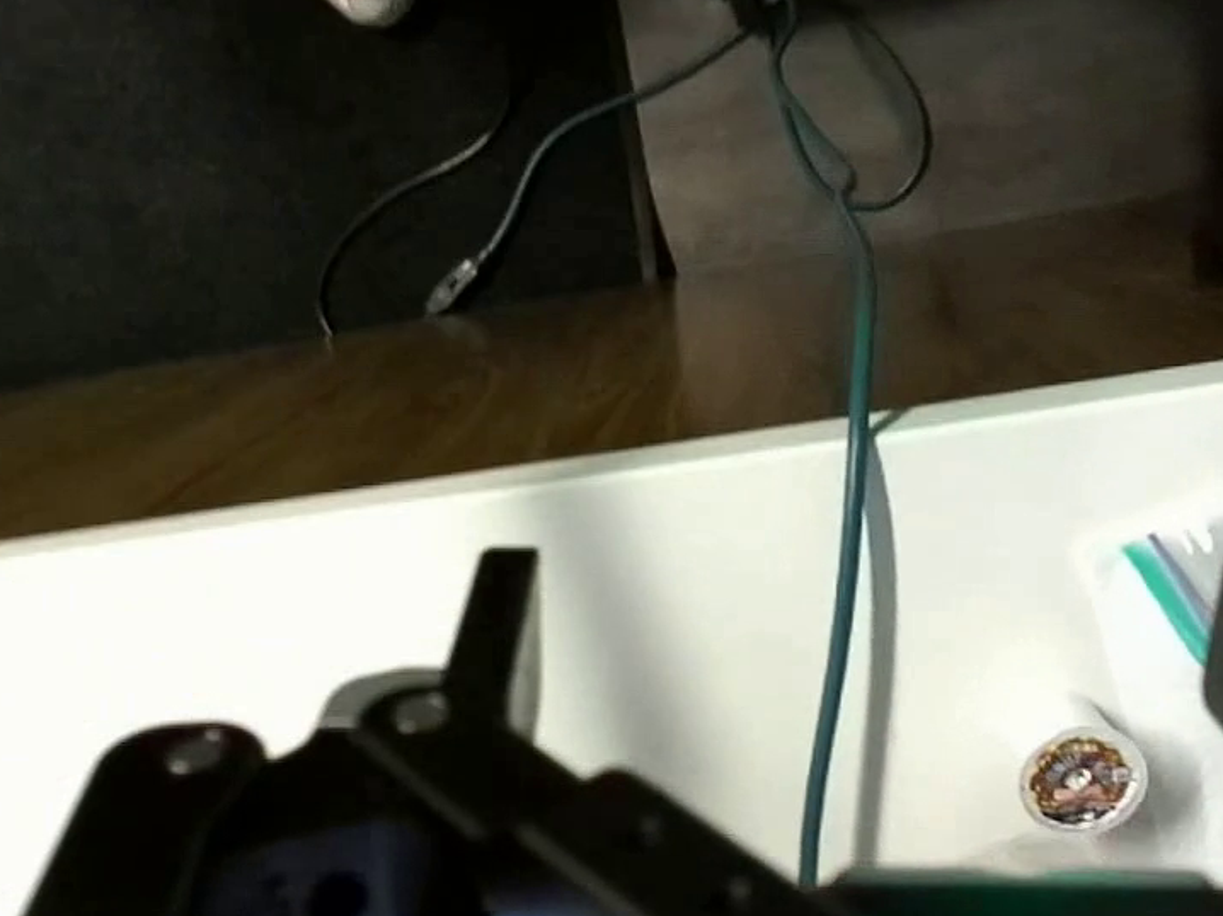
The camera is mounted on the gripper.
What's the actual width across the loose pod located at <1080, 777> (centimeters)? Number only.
4.9
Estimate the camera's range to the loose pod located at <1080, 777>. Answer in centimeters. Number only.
49.8
